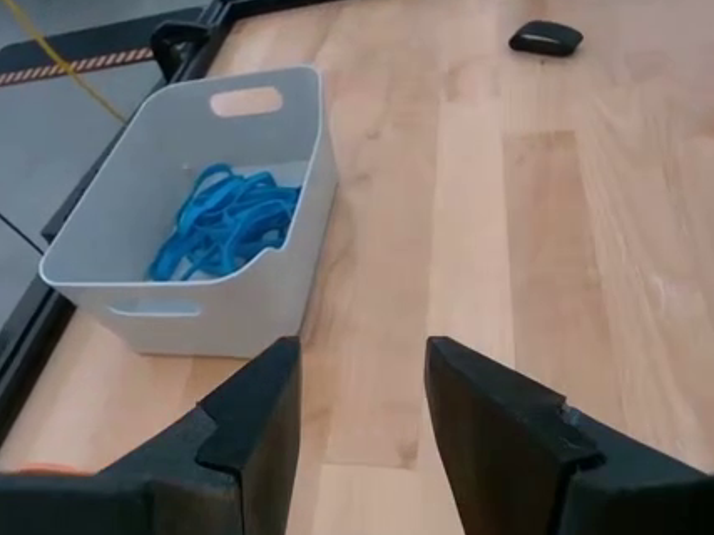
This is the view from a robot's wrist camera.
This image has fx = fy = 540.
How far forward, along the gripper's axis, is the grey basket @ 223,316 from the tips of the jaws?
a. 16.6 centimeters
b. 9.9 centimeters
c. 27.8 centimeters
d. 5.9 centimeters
a
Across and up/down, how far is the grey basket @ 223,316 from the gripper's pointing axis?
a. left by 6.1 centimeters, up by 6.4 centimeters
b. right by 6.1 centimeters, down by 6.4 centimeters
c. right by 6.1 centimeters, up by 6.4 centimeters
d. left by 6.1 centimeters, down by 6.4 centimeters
d
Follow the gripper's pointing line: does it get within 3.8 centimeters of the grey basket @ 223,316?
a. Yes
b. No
b
